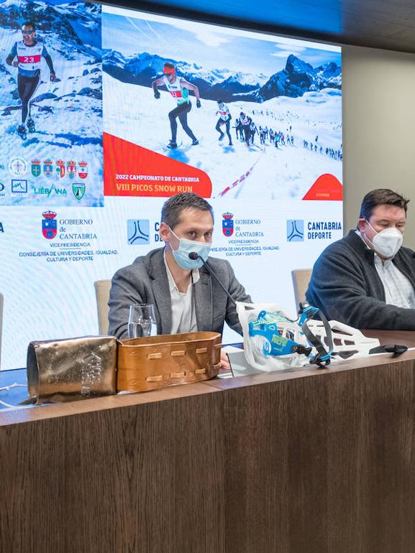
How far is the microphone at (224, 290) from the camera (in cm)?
234.6
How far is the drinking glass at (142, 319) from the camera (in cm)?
142.0
